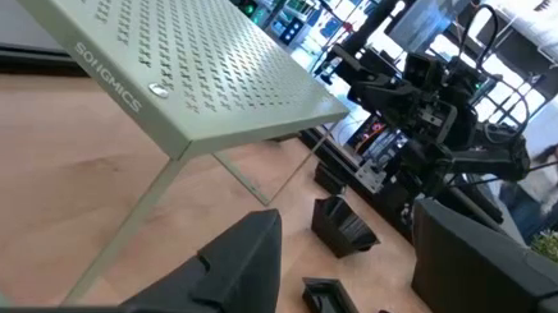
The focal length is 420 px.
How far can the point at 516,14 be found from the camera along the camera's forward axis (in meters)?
4.059

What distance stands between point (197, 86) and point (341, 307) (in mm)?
297

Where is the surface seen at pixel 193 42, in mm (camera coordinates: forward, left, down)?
(268, 54, -73)

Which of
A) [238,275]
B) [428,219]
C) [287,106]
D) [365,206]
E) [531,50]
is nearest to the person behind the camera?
[238,275]

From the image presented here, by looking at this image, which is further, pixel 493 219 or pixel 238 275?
pixel 493 219

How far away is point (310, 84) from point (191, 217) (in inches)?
6.79

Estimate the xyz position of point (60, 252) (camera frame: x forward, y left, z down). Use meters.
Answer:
(0.277, 0.140, 0.062)

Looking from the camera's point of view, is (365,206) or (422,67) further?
(365,206)

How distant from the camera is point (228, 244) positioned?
0.081 m

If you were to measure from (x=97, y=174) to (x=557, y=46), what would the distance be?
4874 mm

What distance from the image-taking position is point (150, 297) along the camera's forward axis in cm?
6.2

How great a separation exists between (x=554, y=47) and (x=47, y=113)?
486.2cm

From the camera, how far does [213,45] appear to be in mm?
293

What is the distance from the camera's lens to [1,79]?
0.369 m

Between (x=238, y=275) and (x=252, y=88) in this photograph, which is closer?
(x=238, y=275)

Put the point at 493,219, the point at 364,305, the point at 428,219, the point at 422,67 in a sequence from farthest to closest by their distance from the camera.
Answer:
the point at 493,219, the point at 422,67, the point at 364,305, the point at 428,219

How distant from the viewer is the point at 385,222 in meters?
0.730

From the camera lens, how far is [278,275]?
0.099 meters

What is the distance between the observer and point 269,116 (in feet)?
0.826

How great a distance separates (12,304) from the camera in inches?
9.18

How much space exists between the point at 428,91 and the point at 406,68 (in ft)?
0.168

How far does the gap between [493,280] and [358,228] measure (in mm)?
469

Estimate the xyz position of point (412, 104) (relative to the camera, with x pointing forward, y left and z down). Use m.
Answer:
(0.563, -0.186, -0.073)
